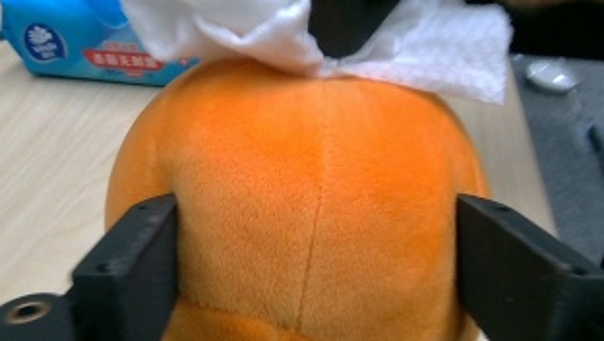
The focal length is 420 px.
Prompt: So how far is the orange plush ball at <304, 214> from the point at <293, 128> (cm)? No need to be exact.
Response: 2 centimetres

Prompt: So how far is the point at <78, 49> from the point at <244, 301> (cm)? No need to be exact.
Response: 28 centimetres

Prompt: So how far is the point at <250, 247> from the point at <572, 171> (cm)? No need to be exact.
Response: 136 centimetres

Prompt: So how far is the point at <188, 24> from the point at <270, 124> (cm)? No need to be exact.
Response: 3 centimetres

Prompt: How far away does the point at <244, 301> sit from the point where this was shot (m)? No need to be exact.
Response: 0.08 metres

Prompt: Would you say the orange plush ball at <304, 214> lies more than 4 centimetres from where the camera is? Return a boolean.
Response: True

